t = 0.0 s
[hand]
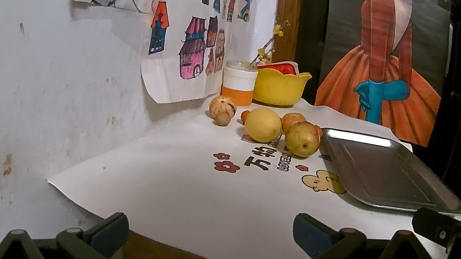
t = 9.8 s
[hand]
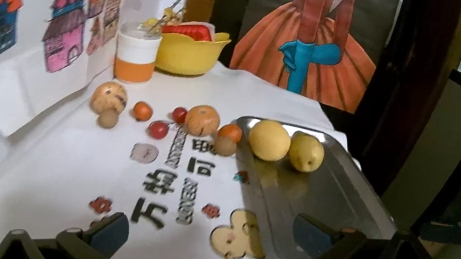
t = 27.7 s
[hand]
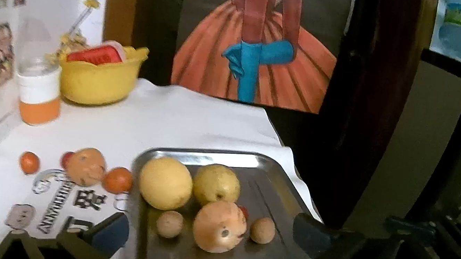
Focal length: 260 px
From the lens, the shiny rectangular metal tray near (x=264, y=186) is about 13.4 inches away.
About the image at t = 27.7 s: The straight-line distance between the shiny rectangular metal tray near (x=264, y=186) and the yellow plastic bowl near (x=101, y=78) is 12.9 inches.
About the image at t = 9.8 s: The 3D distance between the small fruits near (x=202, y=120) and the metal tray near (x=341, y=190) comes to 8.7 inches.
